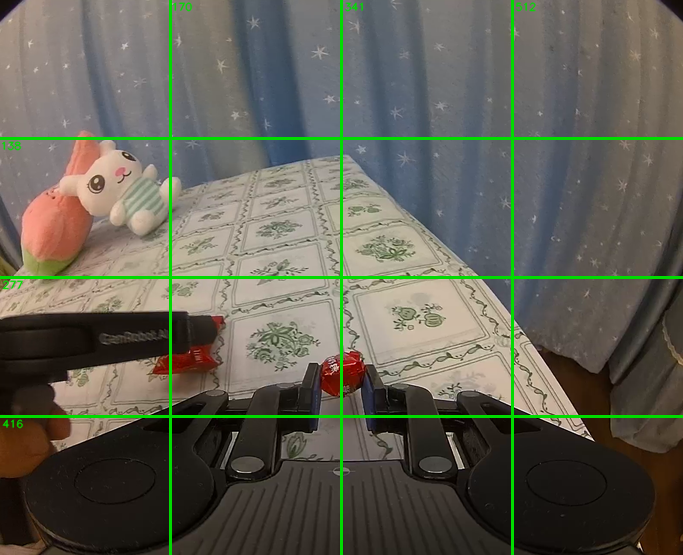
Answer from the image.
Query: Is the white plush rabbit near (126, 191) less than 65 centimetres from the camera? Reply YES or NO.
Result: YES
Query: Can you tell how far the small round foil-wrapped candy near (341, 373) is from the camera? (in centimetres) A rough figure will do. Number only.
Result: 13
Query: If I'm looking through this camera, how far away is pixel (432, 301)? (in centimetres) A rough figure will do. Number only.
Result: 24
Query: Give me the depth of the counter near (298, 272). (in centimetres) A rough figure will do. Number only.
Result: 29
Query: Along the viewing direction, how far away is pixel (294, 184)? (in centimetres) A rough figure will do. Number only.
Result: 49
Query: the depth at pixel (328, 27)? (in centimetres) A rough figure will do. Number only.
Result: 48
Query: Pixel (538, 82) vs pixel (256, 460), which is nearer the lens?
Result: pixel (256, 460)
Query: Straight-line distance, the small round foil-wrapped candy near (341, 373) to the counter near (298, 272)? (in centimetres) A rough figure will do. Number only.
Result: 17
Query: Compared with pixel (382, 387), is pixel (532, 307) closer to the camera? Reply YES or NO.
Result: NO
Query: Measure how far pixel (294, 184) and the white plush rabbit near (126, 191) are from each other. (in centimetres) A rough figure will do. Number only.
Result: 27
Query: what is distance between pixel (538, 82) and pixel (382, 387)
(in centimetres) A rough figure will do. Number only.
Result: 66
